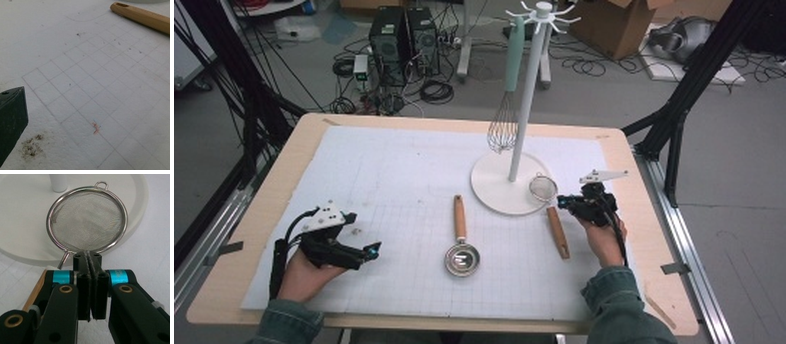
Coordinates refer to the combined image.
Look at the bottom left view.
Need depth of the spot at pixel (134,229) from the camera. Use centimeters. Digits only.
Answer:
16.2
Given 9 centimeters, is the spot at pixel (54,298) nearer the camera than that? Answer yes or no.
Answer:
Yes
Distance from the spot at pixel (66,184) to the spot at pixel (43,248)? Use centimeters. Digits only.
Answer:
9.0
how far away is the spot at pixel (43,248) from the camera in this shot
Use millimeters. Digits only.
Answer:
145
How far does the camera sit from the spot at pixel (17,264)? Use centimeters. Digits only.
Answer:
15.0
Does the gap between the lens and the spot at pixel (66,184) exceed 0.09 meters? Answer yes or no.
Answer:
Yes
